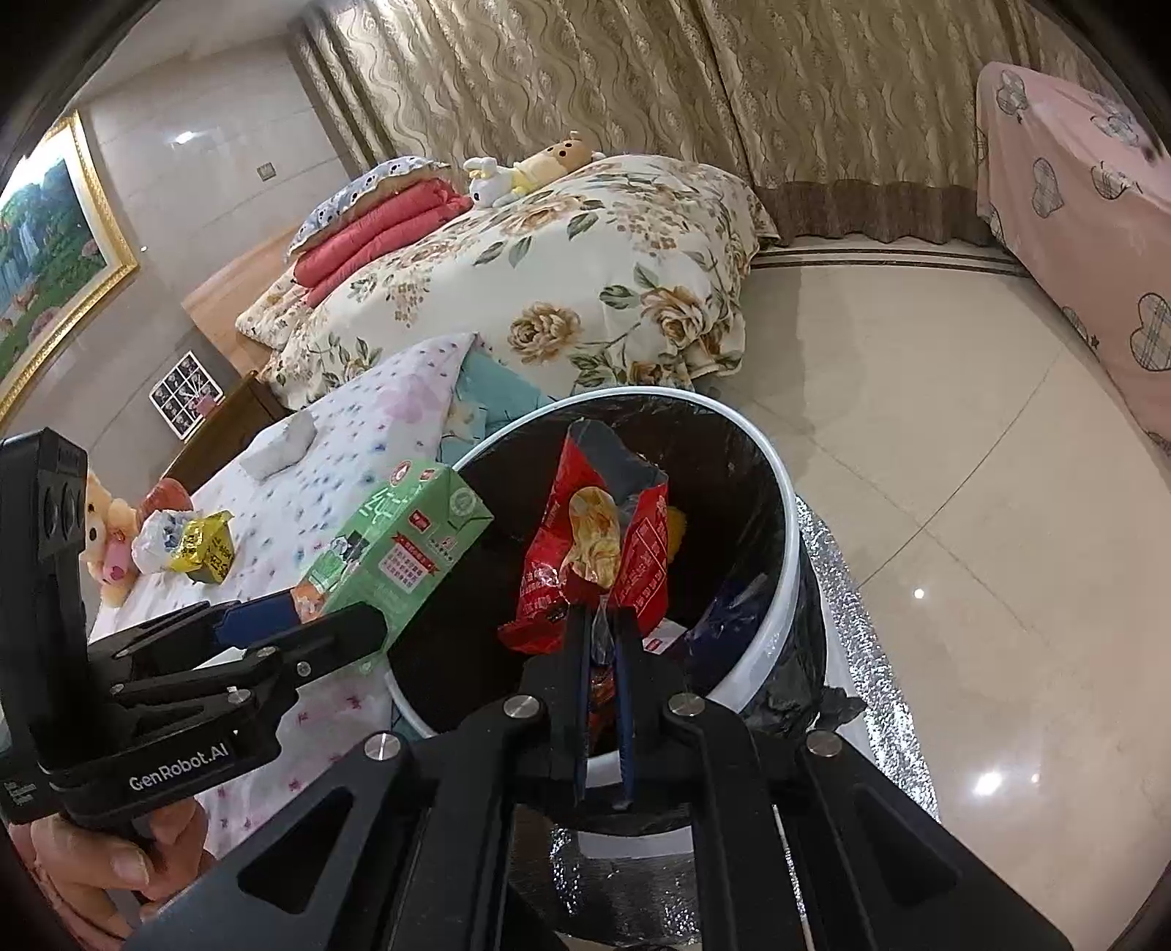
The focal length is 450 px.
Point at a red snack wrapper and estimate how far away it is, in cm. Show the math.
Position in the image: (595, 460)
Opposite edges: (538, 529), (666, 573)
Span in pixels = sqrt((666 - 538)^2 + (573 - 529)^2) = 135 px
Physical span ≈ 4.9 cm
Distance from the camera = focal length * physical span / span in pixels = 450 * 4.9 / 135 = 16.3 cm
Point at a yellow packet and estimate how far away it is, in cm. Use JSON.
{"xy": [213, 553], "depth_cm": 25.6}
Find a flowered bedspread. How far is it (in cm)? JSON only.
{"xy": [612, 275], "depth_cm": 68.6}
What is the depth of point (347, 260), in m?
1.13
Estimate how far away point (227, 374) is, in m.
1.23
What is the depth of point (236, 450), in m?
1.15
